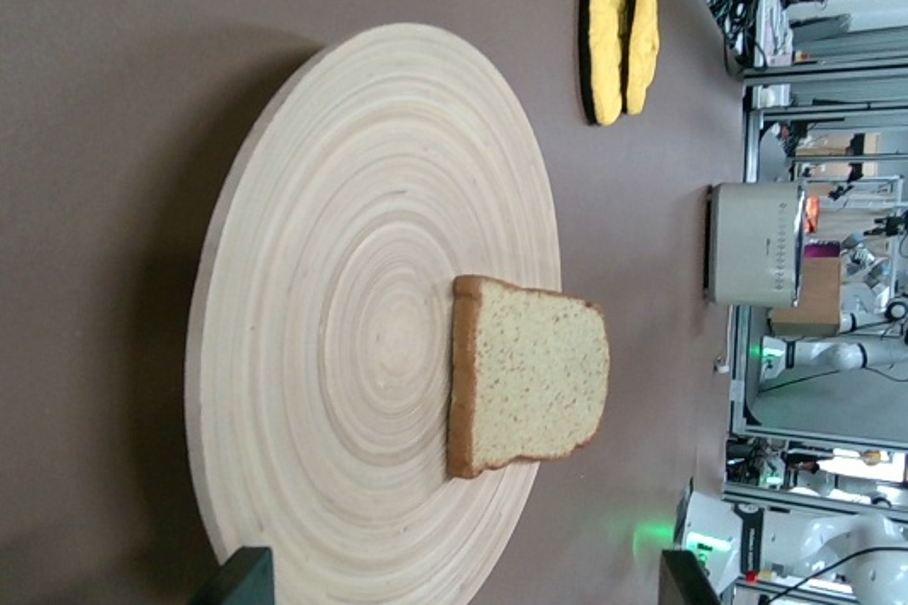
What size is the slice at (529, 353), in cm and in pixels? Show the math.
True span ~ 10.7 cm
Edges: (525, 460), (533, 288)
Span in the image = sqrt((533 - 525)**2 + (460 - 288)**2) = 172 px
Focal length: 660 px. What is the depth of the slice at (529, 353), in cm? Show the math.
Depth = focal length * true span / span in the image = 660 * 10.7 / 172 = 41.1 cm
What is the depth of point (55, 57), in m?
0.192
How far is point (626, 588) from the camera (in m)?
0.905
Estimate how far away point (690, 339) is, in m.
1.255
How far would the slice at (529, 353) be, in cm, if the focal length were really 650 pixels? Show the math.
Depth = focal length * true span / span in the image = 650 * 10.7 / 172 = 40.4 cm
